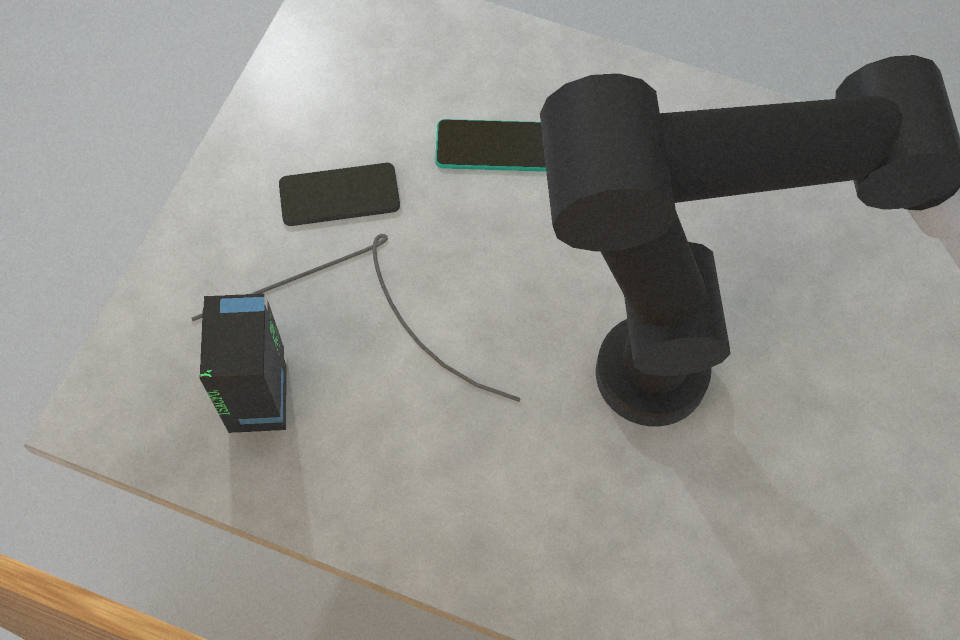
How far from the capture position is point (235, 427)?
1.343m

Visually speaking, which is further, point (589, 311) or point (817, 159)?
point (589, 311)

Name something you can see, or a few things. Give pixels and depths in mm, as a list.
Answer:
- phone [489, 145]: 1517 mm

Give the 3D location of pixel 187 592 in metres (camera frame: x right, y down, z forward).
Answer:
(-0.482, 0.449, 1.969)

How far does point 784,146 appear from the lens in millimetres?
1010

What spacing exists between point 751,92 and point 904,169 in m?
0.510

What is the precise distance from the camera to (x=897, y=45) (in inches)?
96.84

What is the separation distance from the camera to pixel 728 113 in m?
1.002

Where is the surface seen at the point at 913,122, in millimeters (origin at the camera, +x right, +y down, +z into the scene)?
(390, -178, 1074)

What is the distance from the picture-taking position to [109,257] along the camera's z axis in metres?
2.234

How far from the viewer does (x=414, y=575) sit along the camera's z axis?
1290mm

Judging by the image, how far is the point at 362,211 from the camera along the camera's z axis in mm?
1474

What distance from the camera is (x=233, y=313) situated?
1.242 metres

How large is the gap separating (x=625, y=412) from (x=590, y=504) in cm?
11.1

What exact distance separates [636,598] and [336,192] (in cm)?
60.9

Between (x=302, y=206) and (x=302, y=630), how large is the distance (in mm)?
801

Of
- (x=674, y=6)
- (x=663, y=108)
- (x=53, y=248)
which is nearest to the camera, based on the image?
(x=663, y=108)

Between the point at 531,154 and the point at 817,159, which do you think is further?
the point at 531,154
